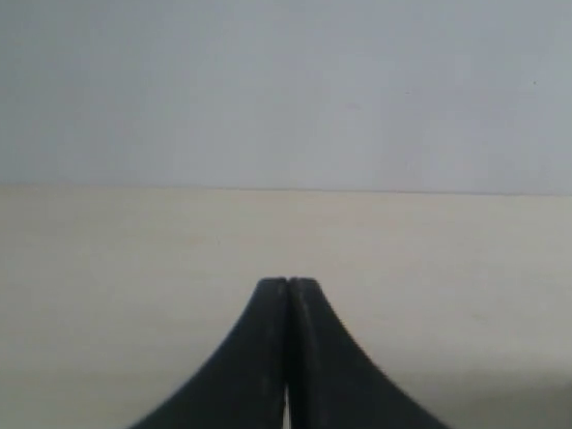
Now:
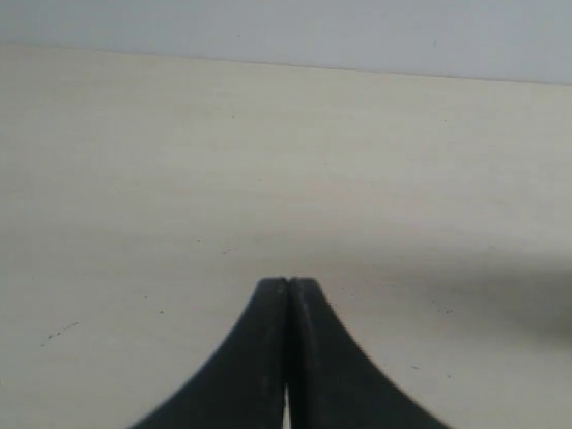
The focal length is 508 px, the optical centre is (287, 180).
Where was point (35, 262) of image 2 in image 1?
[20, 412]
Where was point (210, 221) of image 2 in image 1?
[197, 355]
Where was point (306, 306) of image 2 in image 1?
on the gripper
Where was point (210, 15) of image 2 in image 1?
[196, 147]
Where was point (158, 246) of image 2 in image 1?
[143, 386]
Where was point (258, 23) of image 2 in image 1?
[240, 152]
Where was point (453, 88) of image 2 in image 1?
[427, 203]
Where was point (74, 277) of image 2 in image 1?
[58, 426]
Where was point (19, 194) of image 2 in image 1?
[6, 338]
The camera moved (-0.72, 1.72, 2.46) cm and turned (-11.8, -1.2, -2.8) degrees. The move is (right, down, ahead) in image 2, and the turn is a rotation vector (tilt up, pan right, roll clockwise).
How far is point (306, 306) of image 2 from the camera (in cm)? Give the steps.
Same point in image 1: it moves with the camera, so can't triangulate
Depth ≈ 10.0 cm
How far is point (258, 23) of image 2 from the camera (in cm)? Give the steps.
Same point in image 1: (240, 152)
Lens distortion: small
Corrected for the turn = (240, 152) rotated by (11.8, 1.2, 2.8) degrees = (253, 42)
Shift in y = 42 - 23 = 19 px
Pixels from centre = 42 - 180 = -138 px
Depth = (focal length · move down - pixels from centre · move ahead) / shift = (508 · 1.72 - (-138) · 2.46) / 19 = (873.76 - (-339.48)) / 19 = 1213.24 / 19 = 63.9 cm
